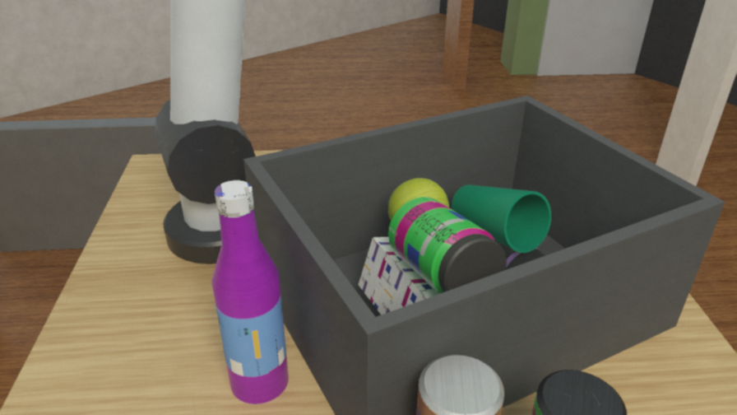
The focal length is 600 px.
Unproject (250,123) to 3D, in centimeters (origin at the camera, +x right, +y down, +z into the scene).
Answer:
(-57.0, -40.3, 290.0)

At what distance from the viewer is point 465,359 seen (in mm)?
486

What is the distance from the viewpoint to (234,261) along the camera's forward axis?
51.3 centimetres

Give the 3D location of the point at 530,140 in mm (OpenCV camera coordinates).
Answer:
(220, -91, 817)

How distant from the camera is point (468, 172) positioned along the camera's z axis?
0.821 meters

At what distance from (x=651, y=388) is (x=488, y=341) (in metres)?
0.219

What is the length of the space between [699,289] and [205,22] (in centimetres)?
182.1

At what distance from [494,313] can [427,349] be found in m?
0.067

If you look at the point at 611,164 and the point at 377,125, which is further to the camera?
the point at 377,125

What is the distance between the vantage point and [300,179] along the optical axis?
69.8 cm

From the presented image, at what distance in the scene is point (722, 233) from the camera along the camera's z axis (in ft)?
7.104

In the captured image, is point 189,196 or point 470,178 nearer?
point 189,196

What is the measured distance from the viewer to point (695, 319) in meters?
0.700

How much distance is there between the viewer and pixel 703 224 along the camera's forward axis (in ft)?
1.968

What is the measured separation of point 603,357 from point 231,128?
48.7cm

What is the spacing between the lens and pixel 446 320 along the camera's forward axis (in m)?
0.479

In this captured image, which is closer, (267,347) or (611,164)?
(267,347)
